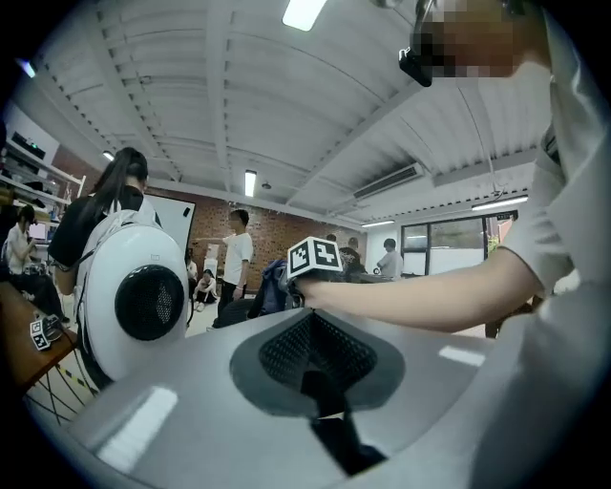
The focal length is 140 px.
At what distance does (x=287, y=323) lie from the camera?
0.084m

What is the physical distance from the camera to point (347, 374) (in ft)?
0.215

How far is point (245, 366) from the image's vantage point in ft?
0.151

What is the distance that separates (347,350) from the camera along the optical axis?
0.229 ft

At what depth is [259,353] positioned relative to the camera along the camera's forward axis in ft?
0.180

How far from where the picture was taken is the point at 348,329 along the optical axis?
0.246ft

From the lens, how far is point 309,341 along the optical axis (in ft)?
0.315

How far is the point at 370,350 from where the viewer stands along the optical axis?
5.7 centimetres

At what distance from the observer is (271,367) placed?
0.060m
